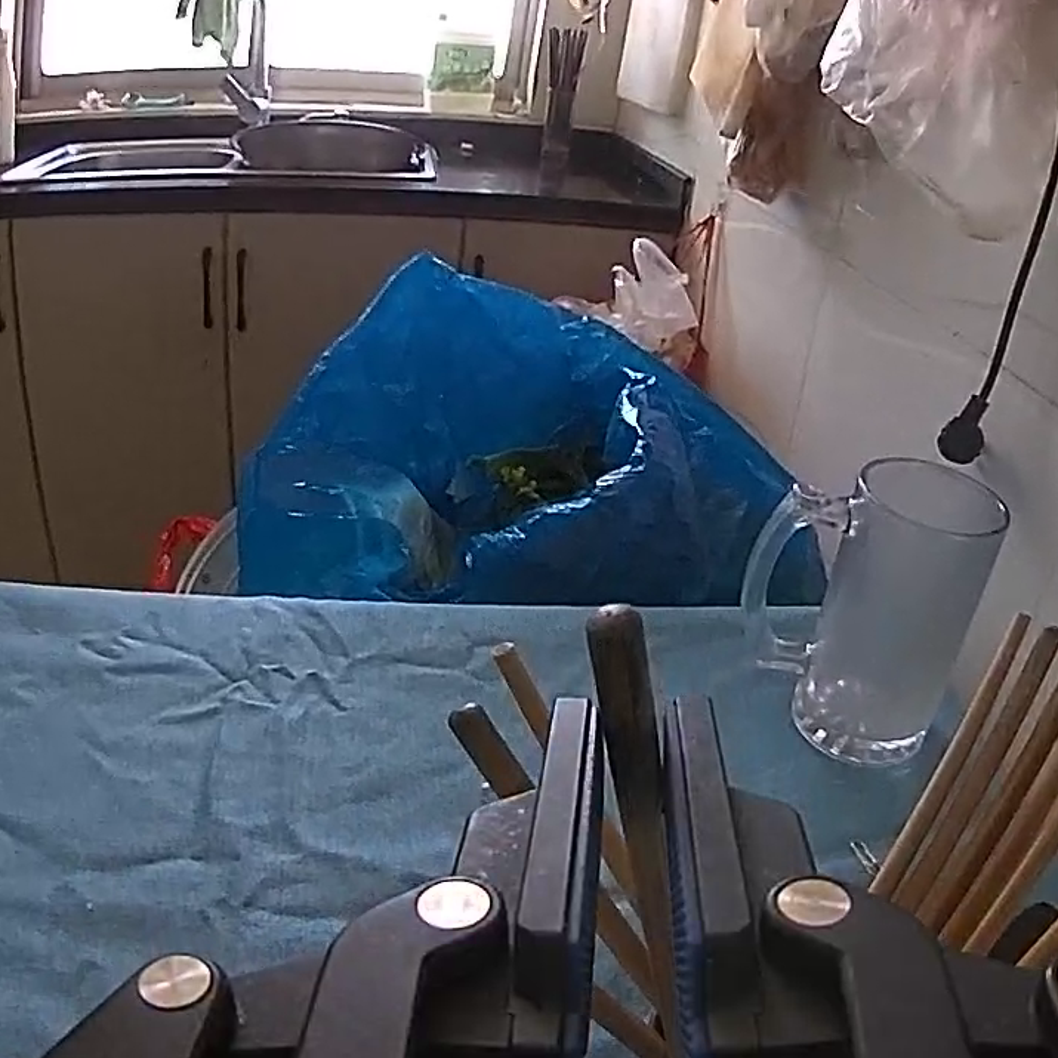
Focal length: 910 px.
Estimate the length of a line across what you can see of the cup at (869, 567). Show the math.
Actual size ≈ 16.3 cm
Edge pixels: (803, 736), (913, 457)
Size in pixels = √((913 - 803)² + (736 - 457)²) = 300 px
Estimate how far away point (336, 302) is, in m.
1.333
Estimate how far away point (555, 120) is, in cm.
171.2
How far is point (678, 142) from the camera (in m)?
1.418
